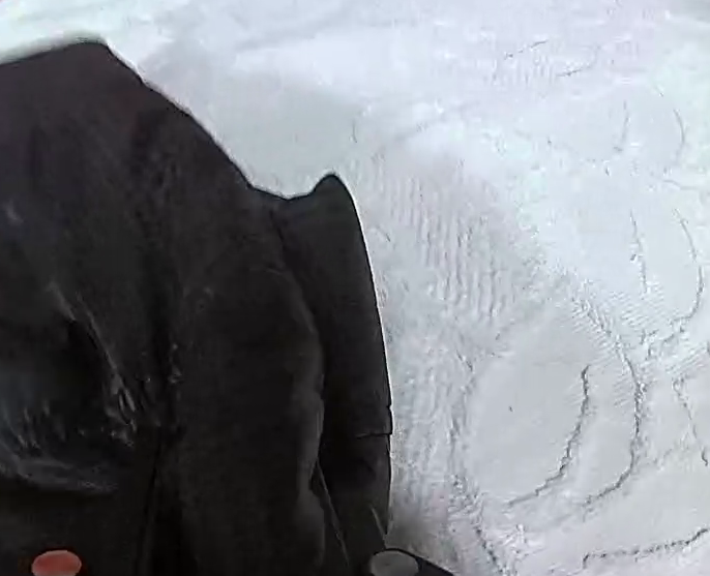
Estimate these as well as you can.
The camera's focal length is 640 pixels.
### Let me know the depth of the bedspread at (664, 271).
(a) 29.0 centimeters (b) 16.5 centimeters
b

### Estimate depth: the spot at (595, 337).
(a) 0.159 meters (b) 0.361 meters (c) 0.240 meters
a

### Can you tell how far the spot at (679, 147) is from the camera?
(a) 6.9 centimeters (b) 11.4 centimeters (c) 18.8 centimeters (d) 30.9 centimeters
c

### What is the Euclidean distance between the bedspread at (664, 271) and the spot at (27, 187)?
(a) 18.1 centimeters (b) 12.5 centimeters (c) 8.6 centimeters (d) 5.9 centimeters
a

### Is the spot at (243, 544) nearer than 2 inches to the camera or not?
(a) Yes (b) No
b

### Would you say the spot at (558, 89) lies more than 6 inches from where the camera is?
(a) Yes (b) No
a

